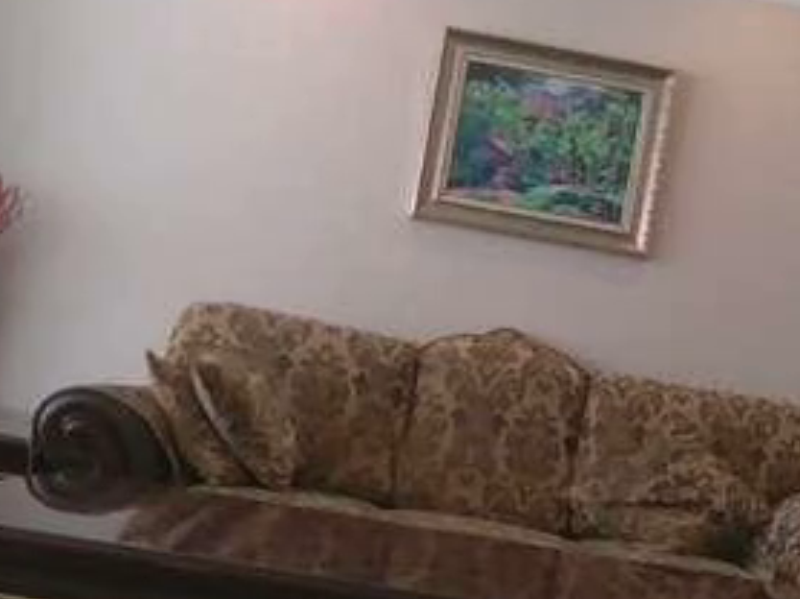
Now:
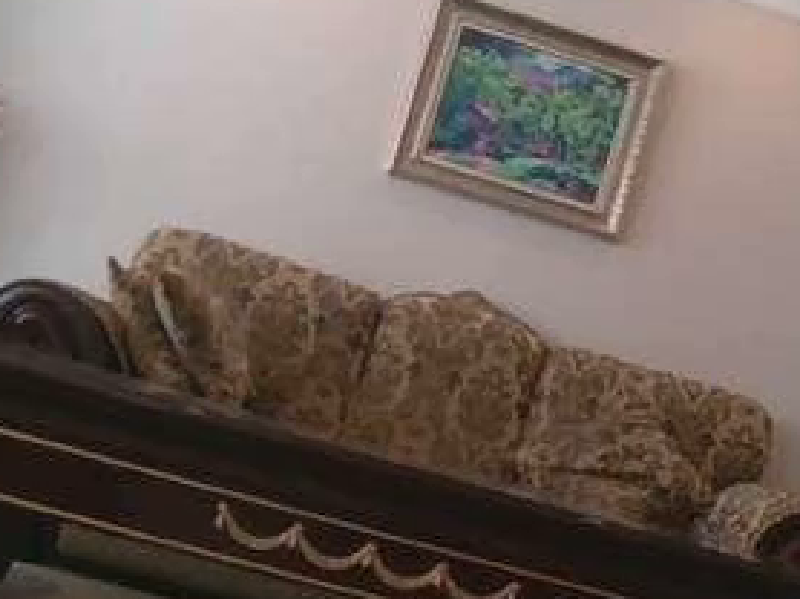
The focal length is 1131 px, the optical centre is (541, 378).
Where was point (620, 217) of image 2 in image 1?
[647, 234]
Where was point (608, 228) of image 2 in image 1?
[636, 247]
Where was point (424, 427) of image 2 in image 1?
[474, 474]
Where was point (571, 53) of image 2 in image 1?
[580, 74]
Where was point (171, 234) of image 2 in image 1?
[204, 310]
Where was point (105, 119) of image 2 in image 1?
[127, 198]
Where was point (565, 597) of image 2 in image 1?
out of view
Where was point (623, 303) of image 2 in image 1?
[659, 321]
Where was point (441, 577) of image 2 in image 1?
out of view
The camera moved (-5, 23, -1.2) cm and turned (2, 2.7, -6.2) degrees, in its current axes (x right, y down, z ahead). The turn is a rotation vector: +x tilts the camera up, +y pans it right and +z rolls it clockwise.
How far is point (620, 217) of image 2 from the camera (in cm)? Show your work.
Match in image 1: (647, 234)
Lens distortion: small
With the camera's turn undone = (647, 234) rotated by (-2, -2.7, 6.2) degrees = (606, 284)
Disparity in y = 284 - 217 = 67 px
Pixels from centre = 284 - 378 = -94 px
Depth = (focal length * move down - pixels from centre * move ahead) / disparity = (1131 * 23 - (-94) * (-1.2)) / 67 = (26013 - 112.8) / 67 = 25900.2 / 67 = 386.6 cm
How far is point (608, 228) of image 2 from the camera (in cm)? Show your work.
Match in image 1: (636, 247)
Lens distortion: small
With the camera's turn undone = (636, 247) rotated by (-2, -2.7, 6.2) degrees = (594, 295)
Disparity in y = 295 - 228 = 67 px
Pixels from centre = 295 - 378 = -83 px
Depth = (focal length * move down - pixels from centre * move ahead) / disparity = (1131 * 23 - (-83) * (-1.2)) / 67 = (26013 - 99.6) / 67 = 25913.4 / 67 = 386.8 cm
